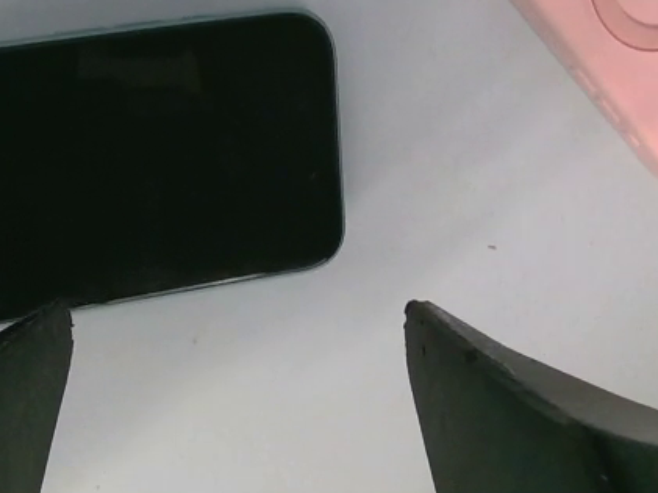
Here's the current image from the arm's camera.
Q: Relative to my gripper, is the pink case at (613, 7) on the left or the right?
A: right
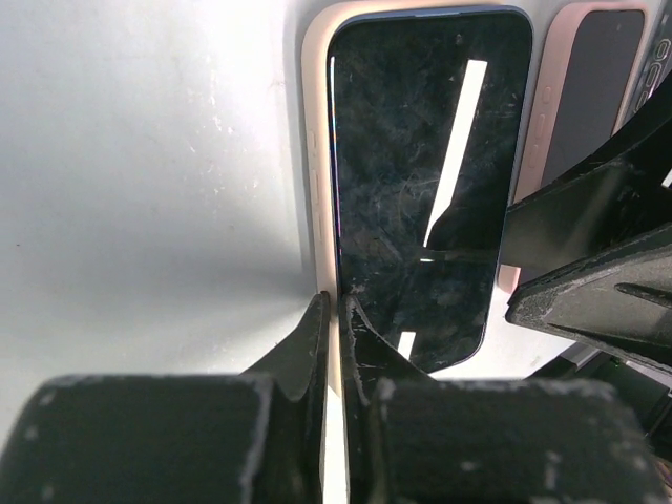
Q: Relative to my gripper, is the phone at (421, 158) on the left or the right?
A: right
